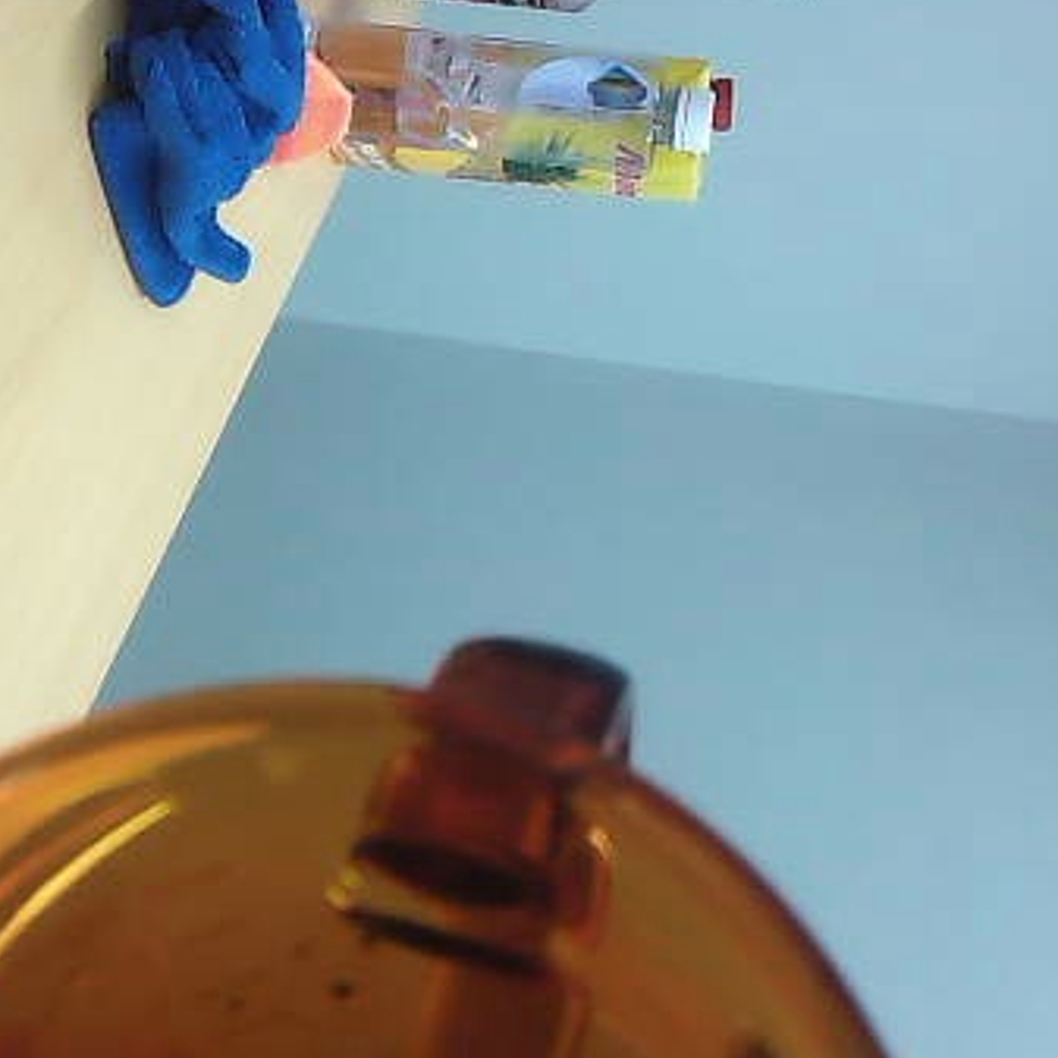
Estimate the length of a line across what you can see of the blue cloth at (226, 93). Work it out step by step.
Actual size ~ 7.8 cm
Edge pixels: (107, 80), (300, 102)
Size in pixels = sqrt((300 - 107)**2 + (102 - 80)**2) = 194 px
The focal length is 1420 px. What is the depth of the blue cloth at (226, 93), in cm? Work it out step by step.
Depth = focal length * actual size / size in pixels = 1420 * 7.8 / 194 = 57.1 cm
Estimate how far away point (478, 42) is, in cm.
81.9
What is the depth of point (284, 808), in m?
0.080
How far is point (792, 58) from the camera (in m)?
1.969
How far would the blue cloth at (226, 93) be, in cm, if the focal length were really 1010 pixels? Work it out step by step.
Depth = focal length * actual size / size in pixels = 1010 * 7.8 / 194 = 40.6 cm
